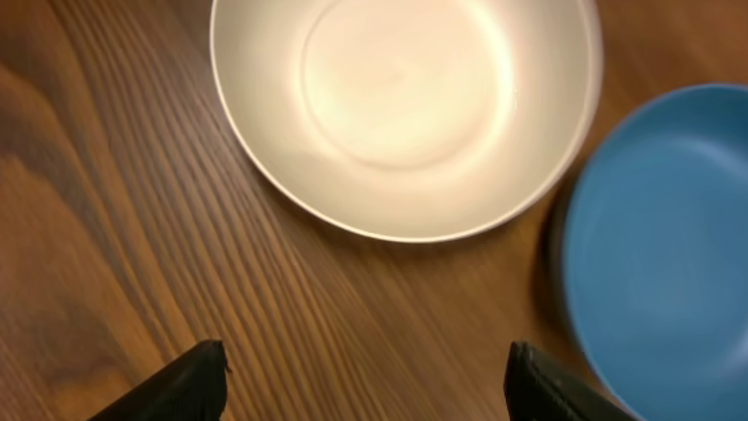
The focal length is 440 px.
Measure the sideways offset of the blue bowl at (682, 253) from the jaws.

right 8.2 inches

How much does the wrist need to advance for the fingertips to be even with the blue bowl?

6.9 inches

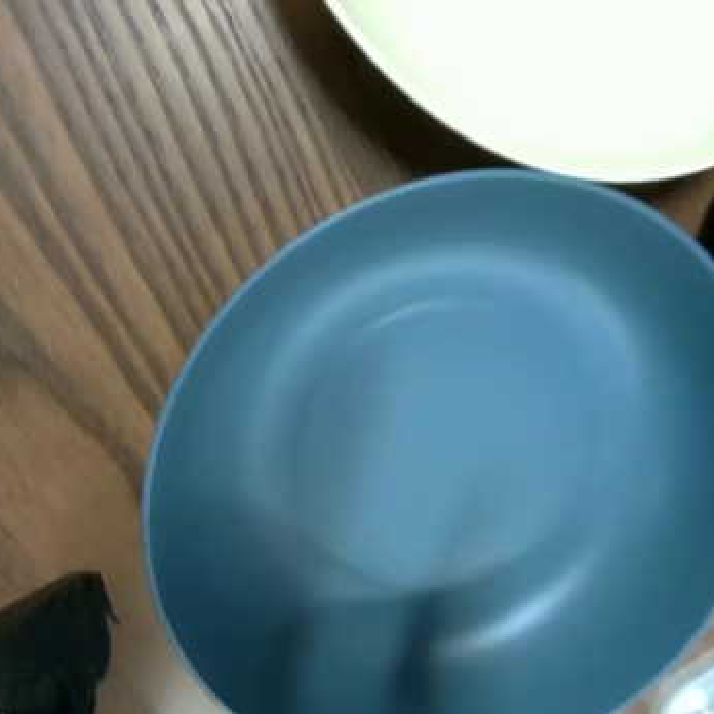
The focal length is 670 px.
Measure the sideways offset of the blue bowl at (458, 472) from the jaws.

right 0.4 inches

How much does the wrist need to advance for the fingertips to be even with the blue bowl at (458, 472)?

5.4 inches

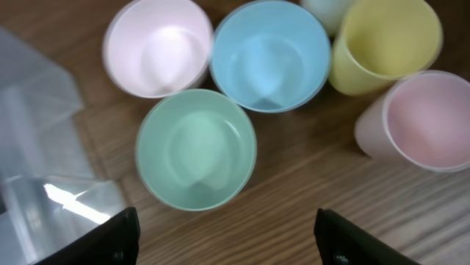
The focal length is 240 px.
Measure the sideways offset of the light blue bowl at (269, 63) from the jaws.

right 1.7 inches

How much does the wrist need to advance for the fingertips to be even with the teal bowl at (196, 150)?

6.9 inches

